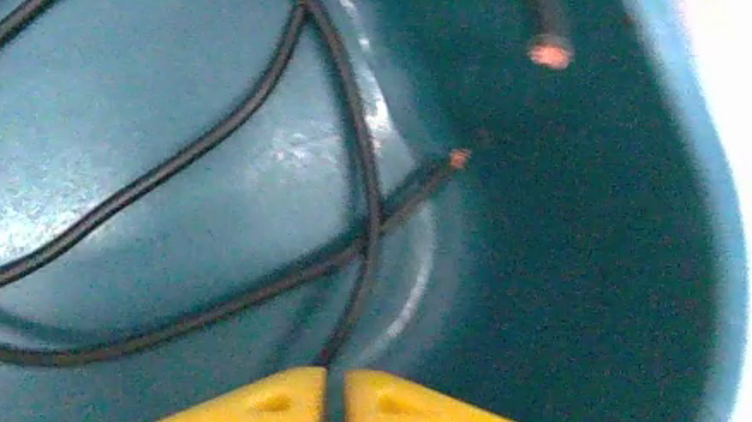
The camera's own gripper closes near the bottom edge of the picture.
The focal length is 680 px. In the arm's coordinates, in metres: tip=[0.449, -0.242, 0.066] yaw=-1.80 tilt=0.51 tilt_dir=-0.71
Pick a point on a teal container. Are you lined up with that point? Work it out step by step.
Teal container: pixel (560, 292)
Where the gripper would land: (280, 325)
Error right in the picture ≈ 0.040 m
Error up in the picture ≈ 0.012 m
Picture right, in the arm's axes = (cos(yaw), sin(yaw)) = (cos(-1.80), sin(-1.80)) = (-0.227, -0.974)
Picture up, in the arm's axes = (-sin(yaw), cos(yaw)) = (0.974, -0.227)
Move = error right × picture right + error up × picture up = 0.040 × (-0.227, -0.974) + 0.012 × (0.974, -0.227) = (0.003, -0.042) m
New position = tip + move = (0.449, -0.242) + (0.003, -0.042) = (0.452, -0.284) m
Distance to move = √(0.003² + (-0.042)²) = 0.042 m
Lined up (within 0.02 m)? 0.042 ≥ 0.02, so no
